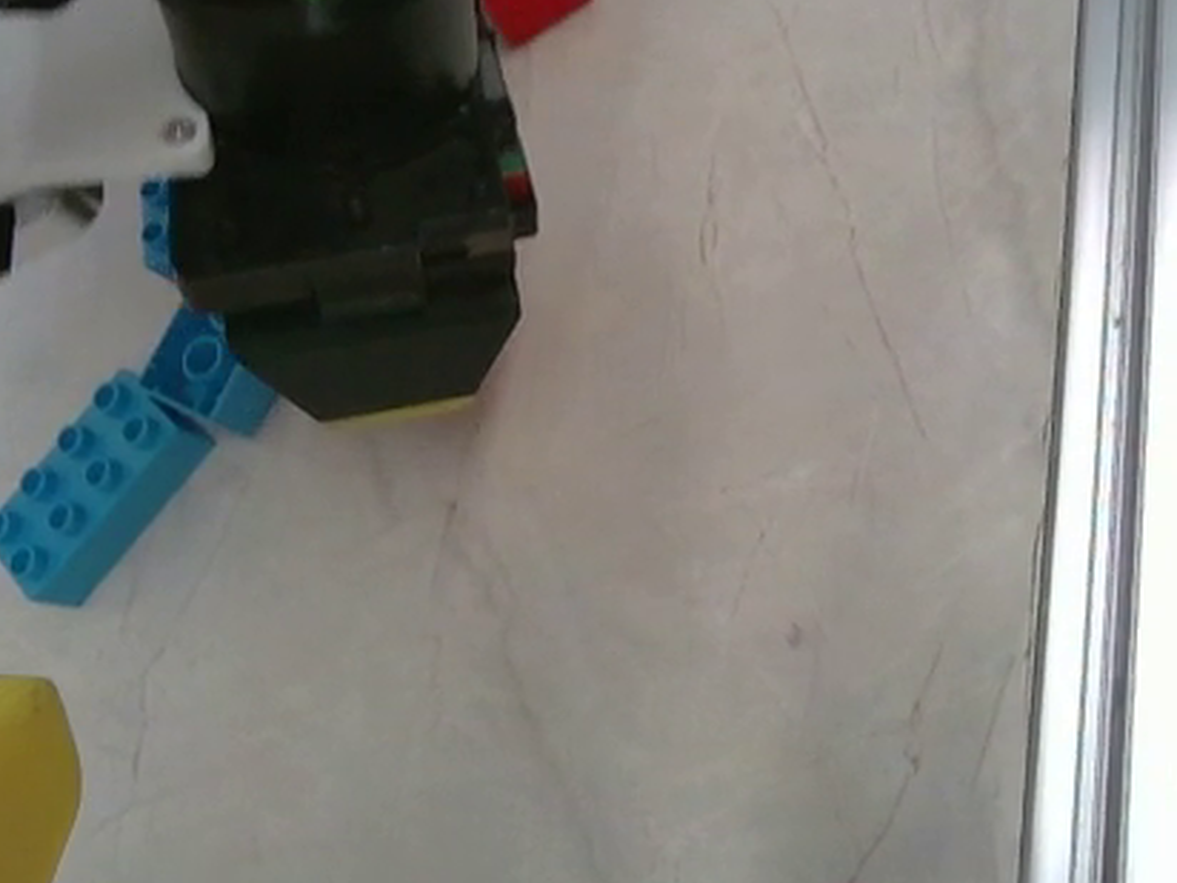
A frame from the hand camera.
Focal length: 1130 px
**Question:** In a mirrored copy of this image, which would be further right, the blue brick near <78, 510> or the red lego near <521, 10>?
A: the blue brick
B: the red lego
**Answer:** A

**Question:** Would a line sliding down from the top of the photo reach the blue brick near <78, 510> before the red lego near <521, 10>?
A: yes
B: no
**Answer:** B

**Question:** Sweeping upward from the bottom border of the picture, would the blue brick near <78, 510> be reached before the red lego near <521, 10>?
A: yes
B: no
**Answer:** A

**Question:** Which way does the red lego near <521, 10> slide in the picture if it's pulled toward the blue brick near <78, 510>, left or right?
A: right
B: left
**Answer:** B

